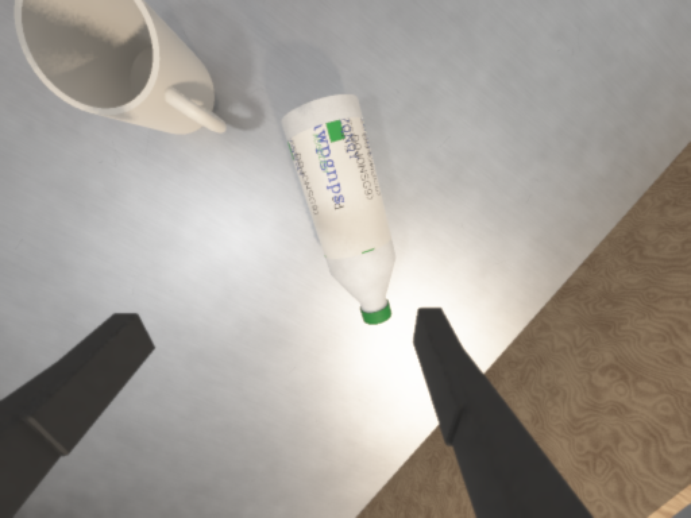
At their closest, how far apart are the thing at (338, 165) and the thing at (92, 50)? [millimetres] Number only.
42
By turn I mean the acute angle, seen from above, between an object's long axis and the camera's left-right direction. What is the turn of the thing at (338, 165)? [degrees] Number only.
74
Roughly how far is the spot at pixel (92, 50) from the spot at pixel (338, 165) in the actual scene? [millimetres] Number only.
187
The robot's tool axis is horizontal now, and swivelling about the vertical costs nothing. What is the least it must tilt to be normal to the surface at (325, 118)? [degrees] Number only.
86
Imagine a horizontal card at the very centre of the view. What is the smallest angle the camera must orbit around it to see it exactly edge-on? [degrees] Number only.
73
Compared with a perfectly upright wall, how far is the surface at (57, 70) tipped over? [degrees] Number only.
2
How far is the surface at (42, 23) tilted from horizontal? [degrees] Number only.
88
